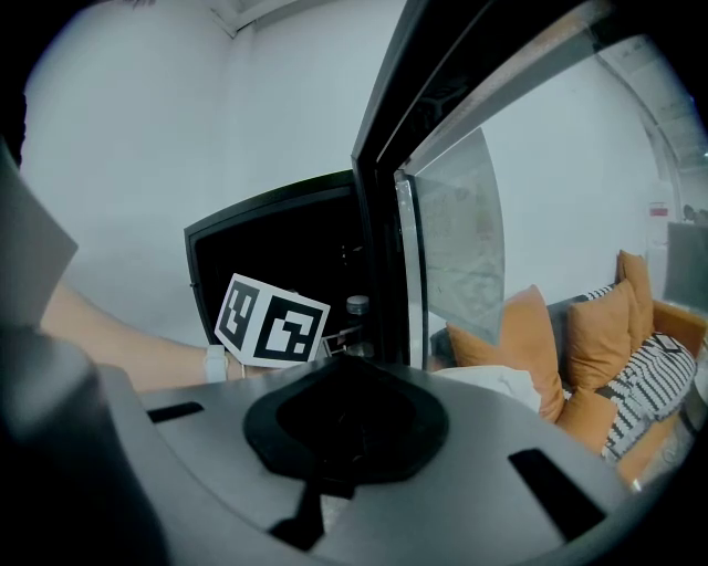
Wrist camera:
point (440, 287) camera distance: 11.2 centimetres
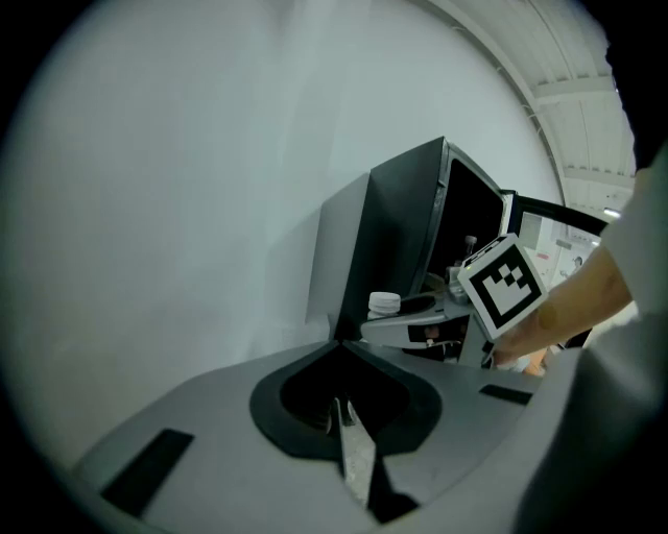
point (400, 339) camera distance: 15.5 centimetres
